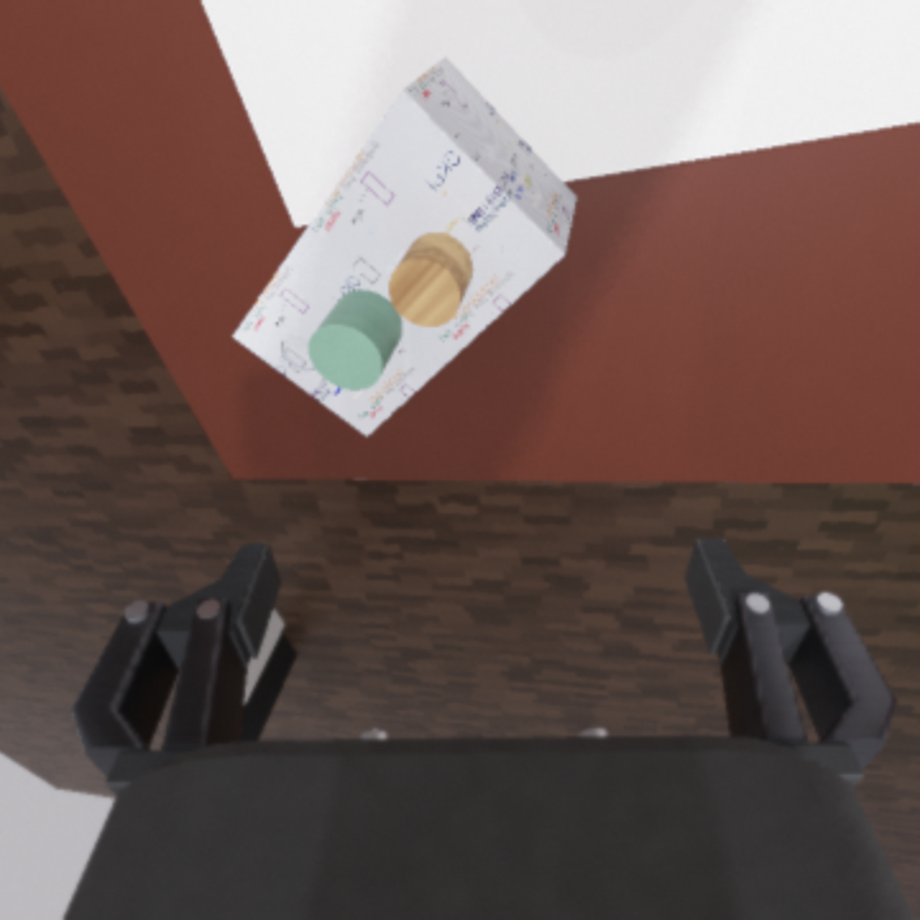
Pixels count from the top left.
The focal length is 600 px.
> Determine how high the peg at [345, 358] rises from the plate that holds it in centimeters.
2.9 cm.
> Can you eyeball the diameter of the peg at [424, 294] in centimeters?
2.7 cm.
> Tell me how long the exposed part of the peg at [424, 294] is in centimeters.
2.4 cm.
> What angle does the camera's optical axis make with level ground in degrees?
46°.
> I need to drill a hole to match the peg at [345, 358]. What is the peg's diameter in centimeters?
3.0 cm.
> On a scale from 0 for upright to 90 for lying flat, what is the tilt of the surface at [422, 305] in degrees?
90°.
